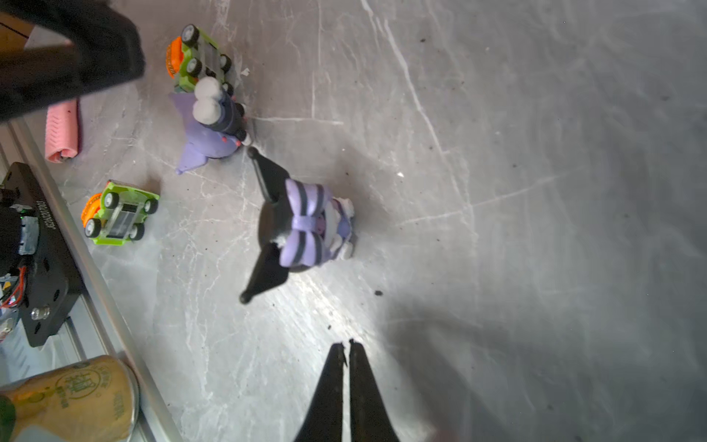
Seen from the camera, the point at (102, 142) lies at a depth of 0.236m.
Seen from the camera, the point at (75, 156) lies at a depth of 0.250m.
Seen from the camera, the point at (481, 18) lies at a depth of 0.124m.
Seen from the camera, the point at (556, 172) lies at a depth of 0.105m.
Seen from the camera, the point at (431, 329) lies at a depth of 0.114m.
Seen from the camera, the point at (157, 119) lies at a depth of 0.210m.
